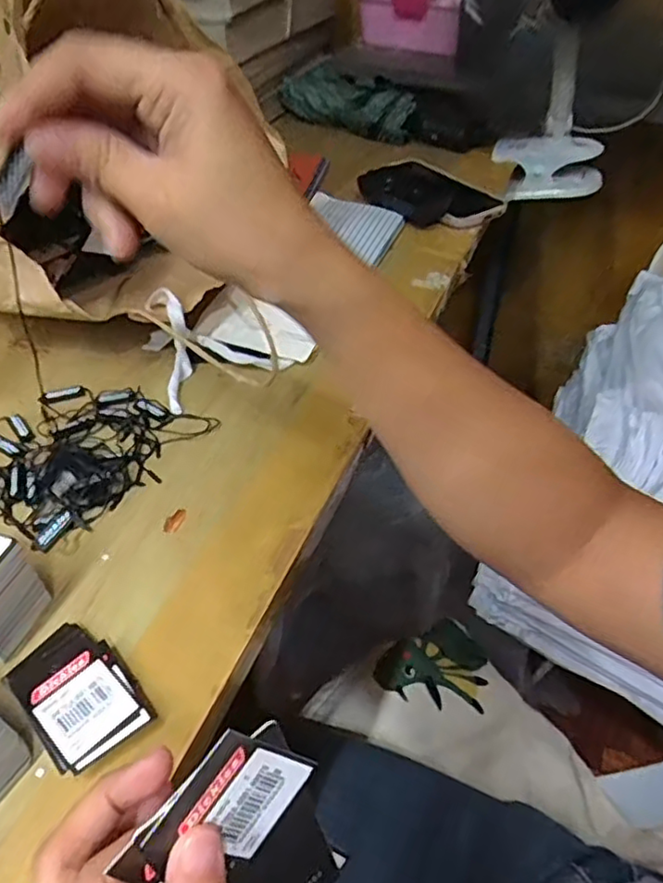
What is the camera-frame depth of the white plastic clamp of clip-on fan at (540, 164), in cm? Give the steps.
Opposite edges: (491, 158), (602, 152)
Actual size across the view ≈ 13.8 cm
Apparent size = sqrt((602 - 491)^2 + (158 - 152)^2) = 111 px
Focal length ≈ 630 px
Depth = focal length * actual size / apparent size = 630 * 13.8 / 111 = 78.3 cm
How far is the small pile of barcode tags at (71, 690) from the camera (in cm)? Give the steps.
Opposite edges: (39, 645), (114, 748)
Actual size across the view ≈ 6.0 cm
Apparent size = sqrt((114 - 39)^2 + (748 - 645)^2) = 127 px
Depth = focal length * actual size / apparent size = 630 * 6.0 / 127 = 29.8 cm
